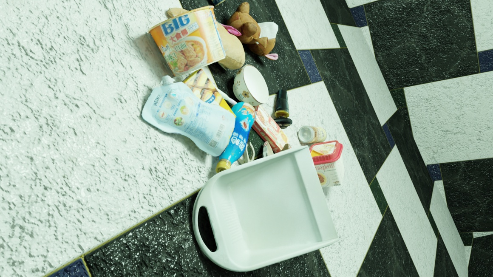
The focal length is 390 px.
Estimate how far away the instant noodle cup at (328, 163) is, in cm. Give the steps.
Edges: (326, 141), (326, 187)
Physical size across the line of sight ≈ 14.9 cm
Size in the image = 187 - 141 = 46 px
Distance = focal length × physical size / size in the image = 390 × 14.9 / 46 = 126.3 cm
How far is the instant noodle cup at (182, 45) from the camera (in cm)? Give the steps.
Edges: (149, 32), (213, 7)
Physical size across the line of sight ≈ 15.0 cm
Size in the image = √((213 - 149)² + (32 - 7)²) = 69 px
Distance = focal length × physical size / size in the image = 390 × 15.0 / 69 = 84.8 cm
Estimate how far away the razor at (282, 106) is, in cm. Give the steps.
Edges: (278, 90), (285, 128)
Physical size across the line of sight ≈ 12.0 cm
Size in the image = √((285 - 278)² + (128 - 90)²) = 39 px
Distance = focal length × physical size / size in the image = 390 × 12.0 / 39 = 120.0 cm
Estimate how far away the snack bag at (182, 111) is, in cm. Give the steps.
Edges: (150, 94), (230, 137)
Physical size across the line of sight ≈ 18.8 cm
Size in the image = √((230 - 150)² + (137 - 94)²) = 91 px
Distance = focal length × physical size / size in the image = 390 × 18.8 / 91 = 80.6 cm
